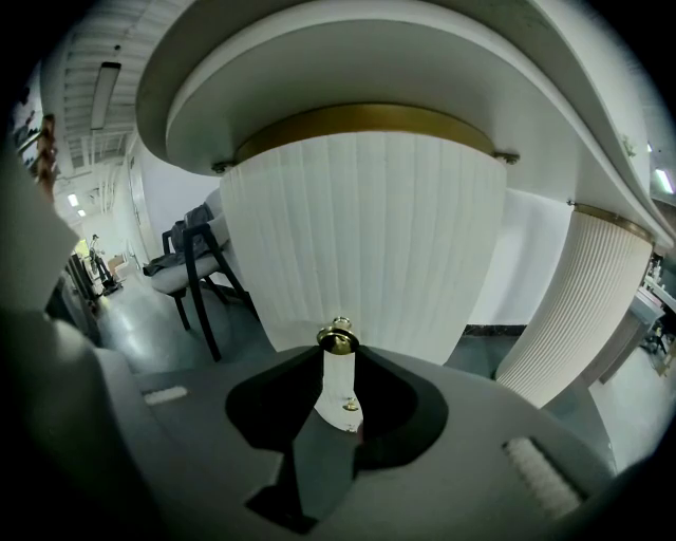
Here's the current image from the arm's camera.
**From this vantage point, how far off is the spot at (x=391, y=294)?**
~9.7 centimetres

**How far off is the small gold knob at (x=336, y=339) from whoever took this picture?**
~10.0 centimetres

**What's the depth to the spot at (x=284, y=226)?**
~9.5 centimetres

**Which is nearer to the camera, would you say: the spot at (x=476, y=319) or the spot at (x=360, y=189)?**
The spot at (x=360, y=189)

**what is distance of the spot at (x=209, y=209) to the camera**
~74.2 centimetres

